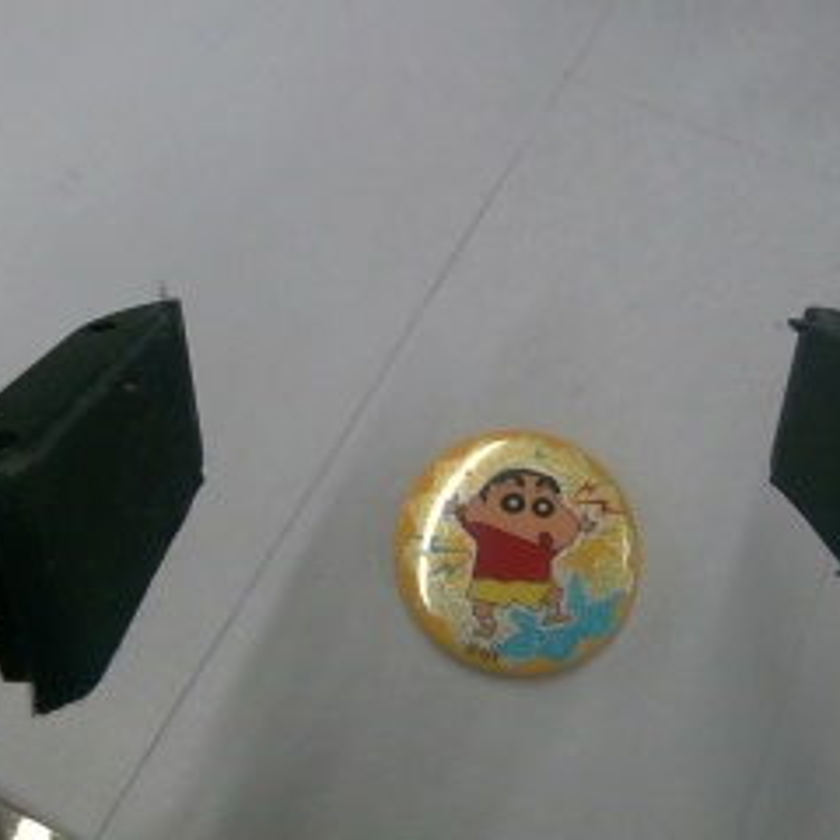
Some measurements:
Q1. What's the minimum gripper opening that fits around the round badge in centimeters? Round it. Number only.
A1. 4

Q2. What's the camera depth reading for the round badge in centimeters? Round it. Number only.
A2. 14

